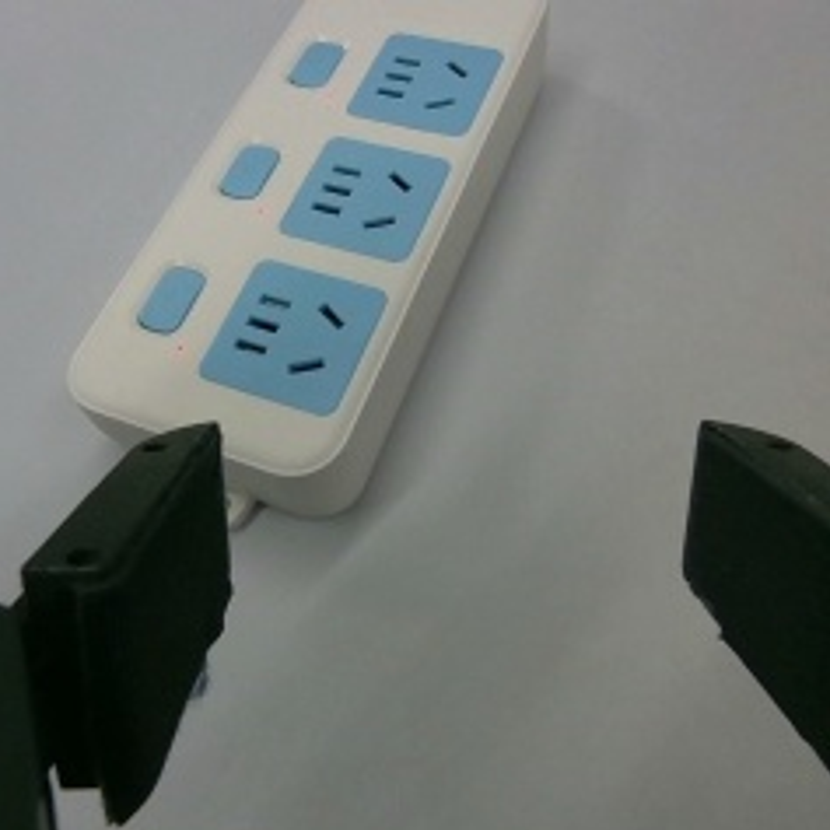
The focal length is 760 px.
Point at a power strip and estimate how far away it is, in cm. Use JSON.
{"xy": [334, 246], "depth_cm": 18.2}
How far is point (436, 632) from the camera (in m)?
0.170
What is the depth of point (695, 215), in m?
0.215
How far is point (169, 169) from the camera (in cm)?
24.3
